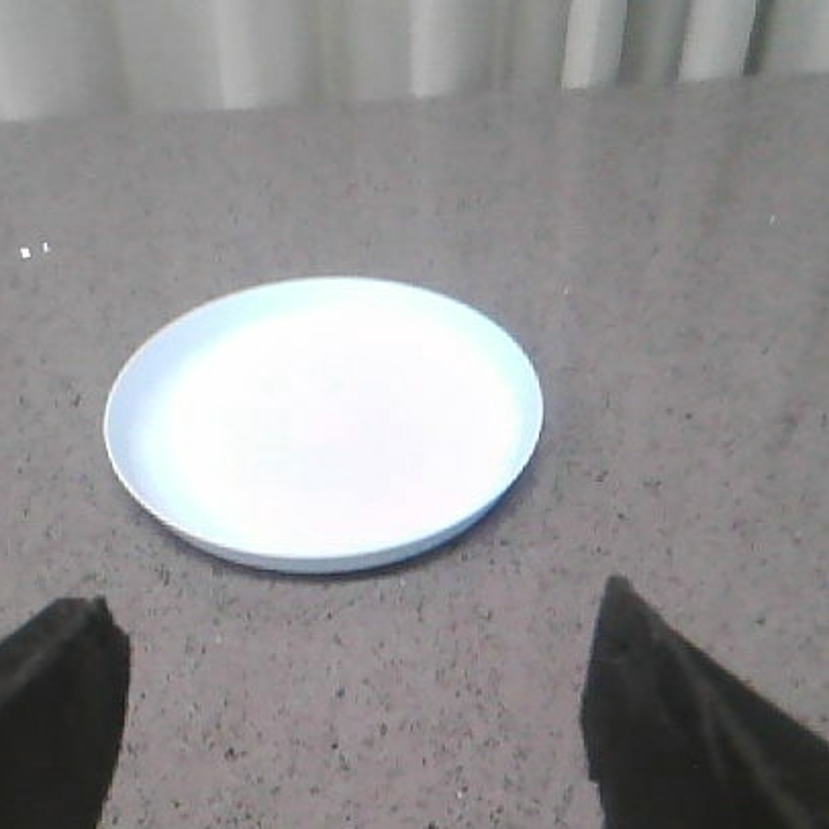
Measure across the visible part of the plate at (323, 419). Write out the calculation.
True span ≈ 18.1 cm
Opposite edges: (103, 425), (542, 425)
Span in pixels = 542 − 103 = 439 px
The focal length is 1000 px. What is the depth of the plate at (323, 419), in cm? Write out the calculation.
Distance from the camera = focal length × true span ÷ span in pixels = 1000 × 18.1 ÷ 439 = 41.2 cm
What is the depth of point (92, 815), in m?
0.10
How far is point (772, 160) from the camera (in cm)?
60.7
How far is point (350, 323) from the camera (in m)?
0.49
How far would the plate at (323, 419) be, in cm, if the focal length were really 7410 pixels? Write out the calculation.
Distance from the camera = focal length × true span ÷ span in pixels = 7410 × 18.1 ÷ 439 = 305.5 cm
